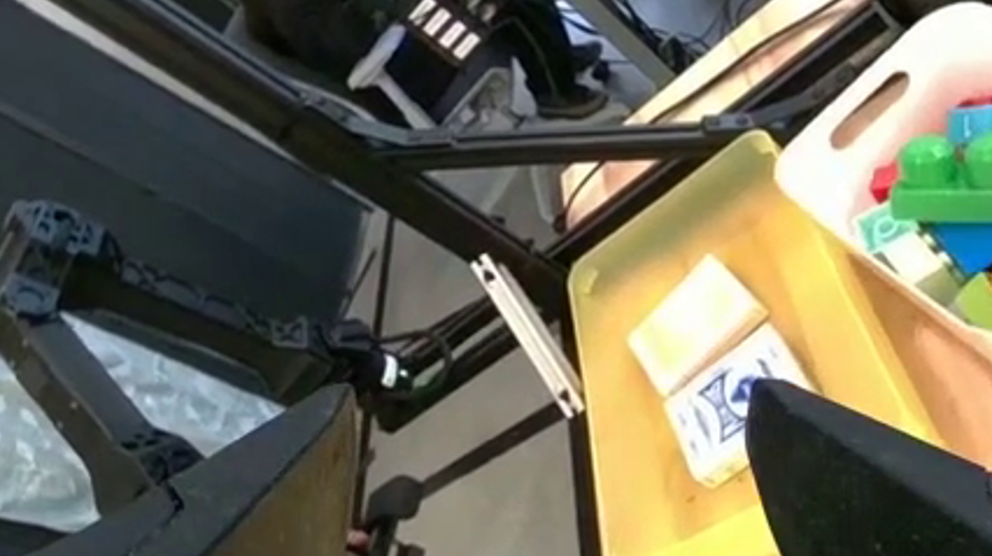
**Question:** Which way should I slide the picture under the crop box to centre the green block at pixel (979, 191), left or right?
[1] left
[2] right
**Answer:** [1]

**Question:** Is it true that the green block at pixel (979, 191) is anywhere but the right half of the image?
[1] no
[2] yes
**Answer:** [1]

